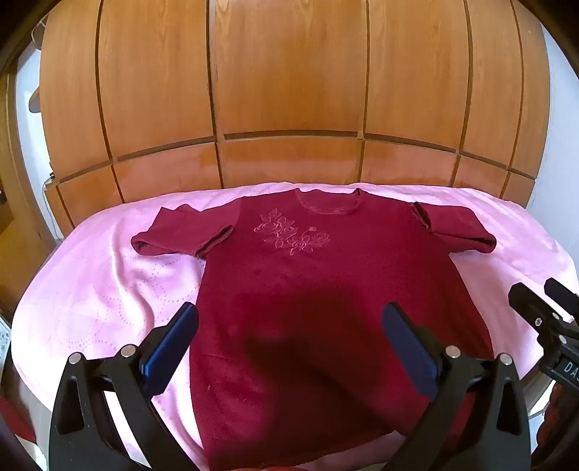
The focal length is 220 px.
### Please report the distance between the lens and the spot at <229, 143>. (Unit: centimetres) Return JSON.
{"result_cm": 55.0}

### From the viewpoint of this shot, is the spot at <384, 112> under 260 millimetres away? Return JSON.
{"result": false}

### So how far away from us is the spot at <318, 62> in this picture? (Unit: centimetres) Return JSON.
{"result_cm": 41.6}

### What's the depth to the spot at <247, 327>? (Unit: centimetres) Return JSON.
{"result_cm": 24.9}

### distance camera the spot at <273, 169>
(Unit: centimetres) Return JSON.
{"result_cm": 60.9}

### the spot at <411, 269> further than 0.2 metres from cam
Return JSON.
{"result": true}

